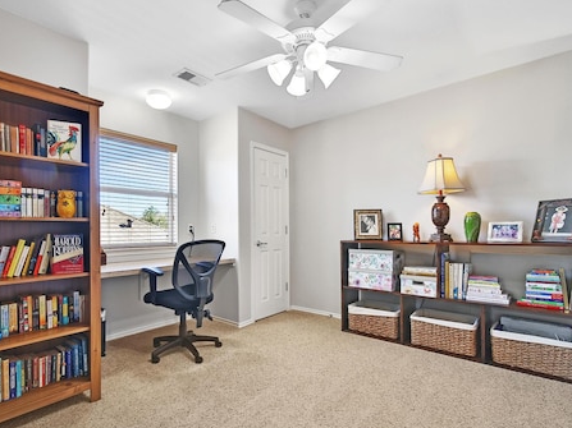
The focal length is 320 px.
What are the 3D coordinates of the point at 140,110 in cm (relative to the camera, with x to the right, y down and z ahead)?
(-163, -114, 344)

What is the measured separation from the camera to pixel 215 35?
7.55ft

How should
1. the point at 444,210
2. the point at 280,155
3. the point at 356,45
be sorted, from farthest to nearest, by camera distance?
the point at 280,155 → the point at 444,210 → the point at 356,45

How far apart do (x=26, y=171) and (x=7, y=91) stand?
503 millimetres

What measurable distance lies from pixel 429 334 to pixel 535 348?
717 millimetres

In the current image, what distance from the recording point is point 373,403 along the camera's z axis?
6.56 ft

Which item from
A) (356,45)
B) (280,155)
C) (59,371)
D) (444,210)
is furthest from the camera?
(280,155)

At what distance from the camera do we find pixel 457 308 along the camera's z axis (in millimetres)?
3202

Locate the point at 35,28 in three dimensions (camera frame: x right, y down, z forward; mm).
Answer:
(-1716, -1259, 2084)

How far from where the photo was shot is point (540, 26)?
2.41 m

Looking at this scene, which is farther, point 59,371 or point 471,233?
point 471,233

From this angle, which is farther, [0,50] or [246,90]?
[246,90]

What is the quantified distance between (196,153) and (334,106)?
1.76 m

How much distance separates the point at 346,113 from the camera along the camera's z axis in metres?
3.96

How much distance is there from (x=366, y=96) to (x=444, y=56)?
2.77 ft

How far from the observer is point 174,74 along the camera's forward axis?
112 inches

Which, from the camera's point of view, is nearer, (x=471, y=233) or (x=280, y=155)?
(x=471, y=233)

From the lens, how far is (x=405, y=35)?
2427mm

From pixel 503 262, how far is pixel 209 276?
101 inches

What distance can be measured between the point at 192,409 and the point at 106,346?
1.49 metres

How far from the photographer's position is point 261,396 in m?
2.02

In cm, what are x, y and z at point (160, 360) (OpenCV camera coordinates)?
(-105, 123, 251)

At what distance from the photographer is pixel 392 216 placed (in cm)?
360
